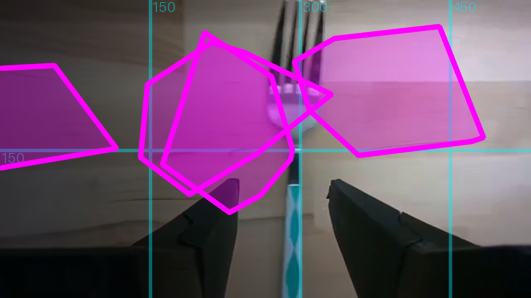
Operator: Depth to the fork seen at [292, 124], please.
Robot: 14.9 centimetres
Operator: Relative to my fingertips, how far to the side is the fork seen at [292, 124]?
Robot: 0.5 centimetres to the right
